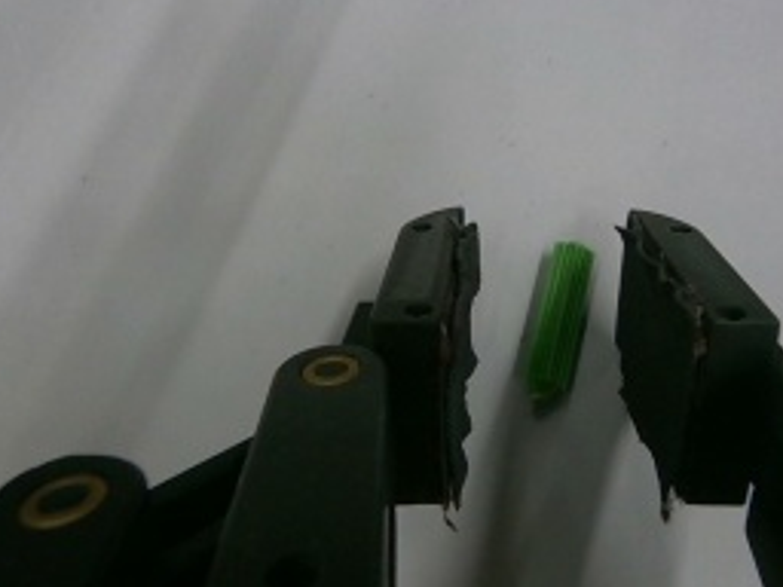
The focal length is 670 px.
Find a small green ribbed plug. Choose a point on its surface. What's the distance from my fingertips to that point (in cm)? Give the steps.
Where the fingertips would meet: pixel (540, 289), depth ≈ 11.4 cm
Small green ribbed plug: pixel (558, 322), depth ≈ 10.9 cm
Forward = object depth - fingertip depth = 10.9 - 11.4 = -0.5 cm
Right of the fingertips ≈ 0.3 cm
Down from the fingertips ≈ 0.5 cm
Distance = sqrt(forward^2 + right^2 + down^2) = sqrt((-0.5)^2 + 0.3^2 + 0.5^2) = 0.8 cm
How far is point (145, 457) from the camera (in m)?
0.100
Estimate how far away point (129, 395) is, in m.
0.103
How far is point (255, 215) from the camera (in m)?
0.115
